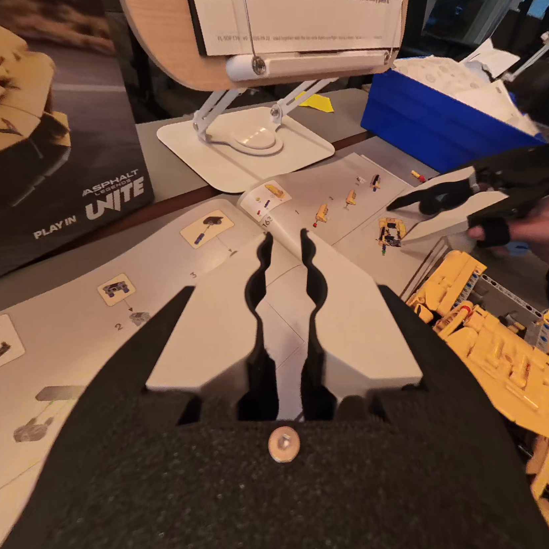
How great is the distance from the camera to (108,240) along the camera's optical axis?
24.8 centimetres

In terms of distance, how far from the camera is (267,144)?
36.9 cm

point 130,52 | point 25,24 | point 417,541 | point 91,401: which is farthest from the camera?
point 130,52

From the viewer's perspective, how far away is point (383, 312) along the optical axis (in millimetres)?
83

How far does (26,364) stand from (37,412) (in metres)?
0.03

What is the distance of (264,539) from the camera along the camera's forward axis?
0.04 meters

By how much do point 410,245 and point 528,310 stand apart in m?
0.12

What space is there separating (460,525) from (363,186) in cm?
37.3

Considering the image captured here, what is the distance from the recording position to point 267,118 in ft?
1.40

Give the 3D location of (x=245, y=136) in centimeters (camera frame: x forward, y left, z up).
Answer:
(37.4, 4.1, 20.1)

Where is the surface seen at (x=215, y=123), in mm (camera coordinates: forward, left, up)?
(386, 86, 226)

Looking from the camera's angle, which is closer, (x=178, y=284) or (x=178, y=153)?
(x=178, y=284)

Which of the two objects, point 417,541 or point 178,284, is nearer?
point 417,541

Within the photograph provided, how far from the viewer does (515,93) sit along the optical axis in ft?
0.69

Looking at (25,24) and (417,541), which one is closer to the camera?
(417,541)

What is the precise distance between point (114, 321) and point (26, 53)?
0.17 metres

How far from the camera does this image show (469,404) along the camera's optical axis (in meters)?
0.06

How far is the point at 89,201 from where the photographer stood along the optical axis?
0.745 feet

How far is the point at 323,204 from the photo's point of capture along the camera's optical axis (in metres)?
0.31

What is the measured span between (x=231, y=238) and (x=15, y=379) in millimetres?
162

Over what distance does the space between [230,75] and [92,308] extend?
8.12 inches

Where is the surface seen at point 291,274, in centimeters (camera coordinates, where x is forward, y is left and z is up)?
(22.3, -1.5, 0.1)

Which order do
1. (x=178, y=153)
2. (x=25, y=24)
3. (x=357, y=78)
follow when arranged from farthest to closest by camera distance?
(x=357, y=78) → (x=178, y=153) → (x=25, y=24)
